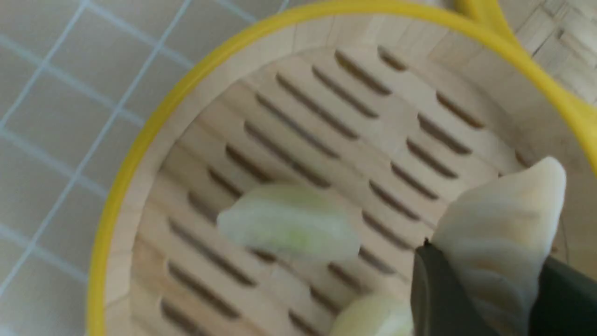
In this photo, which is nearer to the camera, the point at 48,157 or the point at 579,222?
the point at 579,222

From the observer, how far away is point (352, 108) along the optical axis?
0.220 metres

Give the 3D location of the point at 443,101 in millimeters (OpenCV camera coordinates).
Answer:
(71, -39, 222)

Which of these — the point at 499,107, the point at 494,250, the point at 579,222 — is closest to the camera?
the point at 494,250

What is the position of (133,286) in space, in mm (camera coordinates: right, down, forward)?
(-82, 52, 200)

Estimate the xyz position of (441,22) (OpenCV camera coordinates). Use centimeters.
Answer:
(6.3, -7.2, 20.0)

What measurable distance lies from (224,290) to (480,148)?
147 mm

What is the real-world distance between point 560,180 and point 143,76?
0.703ft

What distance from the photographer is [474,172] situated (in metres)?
0.218

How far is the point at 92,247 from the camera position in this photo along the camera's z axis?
229mm

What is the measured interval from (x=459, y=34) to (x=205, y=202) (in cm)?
14.7

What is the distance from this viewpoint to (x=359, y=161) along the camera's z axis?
216 mm

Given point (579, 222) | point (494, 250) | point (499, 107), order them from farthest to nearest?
point (499, 107) > point (579, 222) > point (494, 250)

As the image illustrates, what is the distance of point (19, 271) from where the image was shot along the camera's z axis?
226mm

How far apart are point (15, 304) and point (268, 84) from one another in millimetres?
177

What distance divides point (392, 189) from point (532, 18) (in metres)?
0.125

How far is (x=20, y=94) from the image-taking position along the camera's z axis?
0.237 metres

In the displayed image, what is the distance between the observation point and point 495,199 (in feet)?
0.360

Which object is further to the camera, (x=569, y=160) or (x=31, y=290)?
(x=31, y=290)

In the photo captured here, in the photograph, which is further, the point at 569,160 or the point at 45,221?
the point at 45,221

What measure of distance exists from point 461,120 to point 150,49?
6.95 inches

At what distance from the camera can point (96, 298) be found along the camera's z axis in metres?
0.170

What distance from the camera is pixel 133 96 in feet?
0.784
